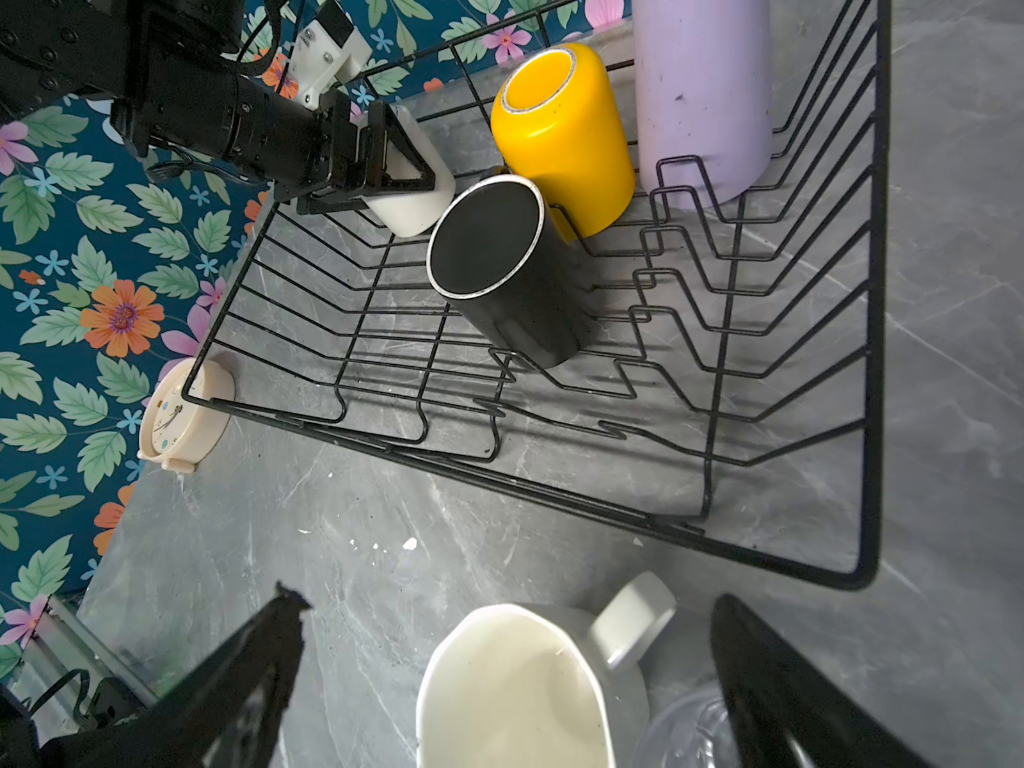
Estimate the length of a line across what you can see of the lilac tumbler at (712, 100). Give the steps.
Real size ≈ 7.3 cm
Edge pixels: (637, 101), (769, 100)
Apparent size = √((769 − 637)² + (101 − 100)²) = 132 px
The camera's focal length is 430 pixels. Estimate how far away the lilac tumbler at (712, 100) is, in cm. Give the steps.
Depth = focal length × real size / apparent size = 430 × 7.3 / 132 = 23.8 cm
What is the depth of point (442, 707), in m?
0.188
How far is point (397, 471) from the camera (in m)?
0.375
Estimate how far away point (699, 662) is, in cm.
23.3
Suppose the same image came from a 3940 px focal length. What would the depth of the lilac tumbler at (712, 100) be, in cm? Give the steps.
Depth = focal length × real size / apparent size = 3940 × 7.3 / 132 = 217.9 cm
